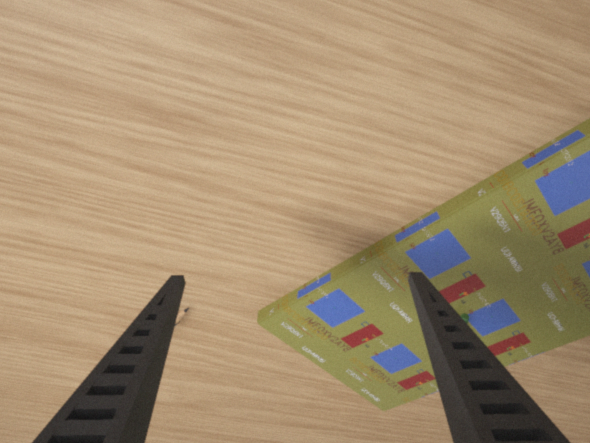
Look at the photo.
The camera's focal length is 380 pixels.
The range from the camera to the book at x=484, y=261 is 21.0 centimetres.
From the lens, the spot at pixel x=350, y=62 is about 15.7 centimetres away.
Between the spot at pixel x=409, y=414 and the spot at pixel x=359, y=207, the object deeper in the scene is the spot at pixel x=409, y=414.
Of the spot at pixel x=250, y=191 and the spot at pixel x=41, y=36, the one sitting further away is the spot at pixel x=250, y=191.
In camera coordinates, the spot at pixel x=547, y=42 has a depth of 15.1 centimetres.
